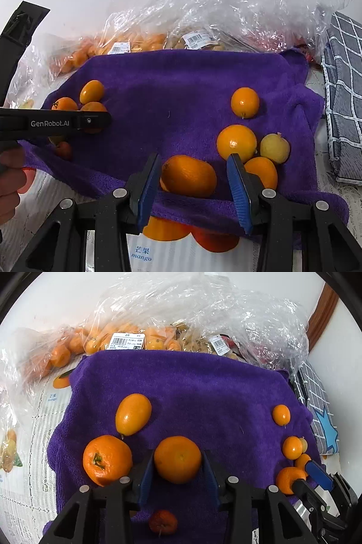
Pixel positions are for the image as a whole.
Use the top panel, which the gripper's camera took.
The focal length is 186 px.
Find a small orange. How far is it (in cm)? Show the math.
Location: (245, 102)
Opposite edges: (245, 87), (245, 119)
Span in the image = 119 - 87 = 32 px
Physical span: about 3.3 cm
Distance from the camera = focal length * physical span / span in the image = 186 * 3.3 / 32 = 19.2 cm
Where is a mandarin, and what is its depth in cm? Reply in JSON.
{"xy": [189, 176], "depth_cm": 11.8}
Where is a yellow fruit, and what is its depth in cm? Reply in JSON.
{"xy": [275, 148], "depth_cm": 14.2}
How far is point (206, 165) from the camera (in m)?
0.128
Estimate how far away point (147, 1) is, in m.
0.331
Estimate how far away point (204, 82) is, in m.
0.254
